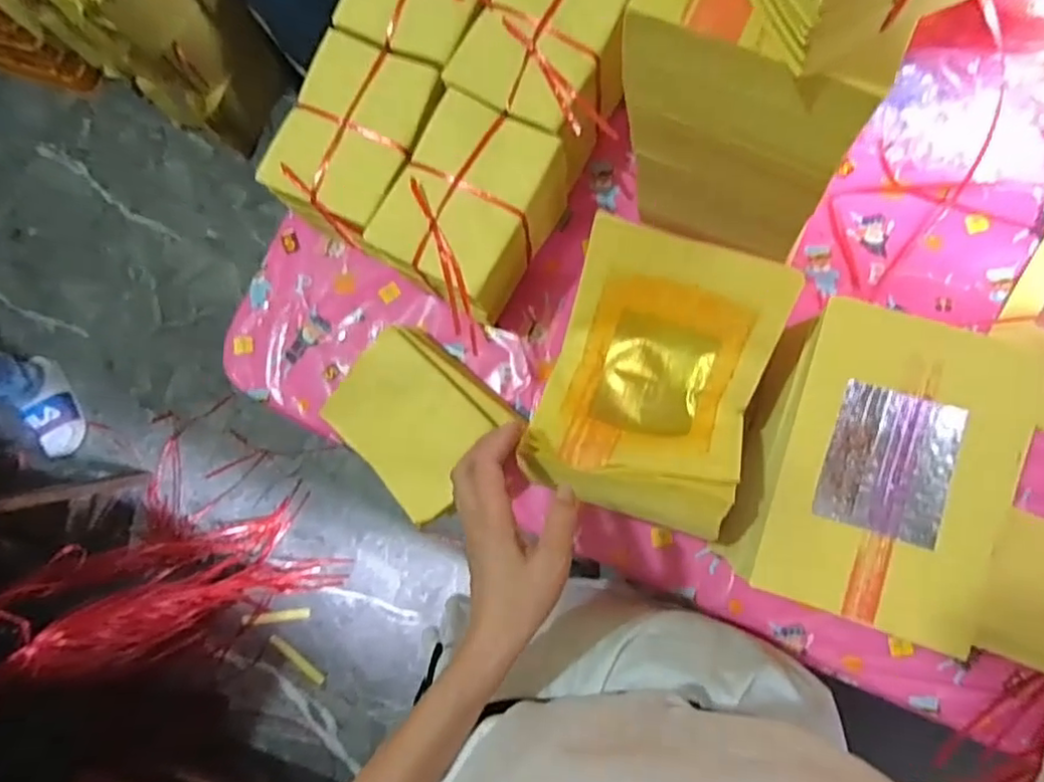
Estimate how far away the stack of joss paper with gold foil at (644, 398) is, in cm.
48.9
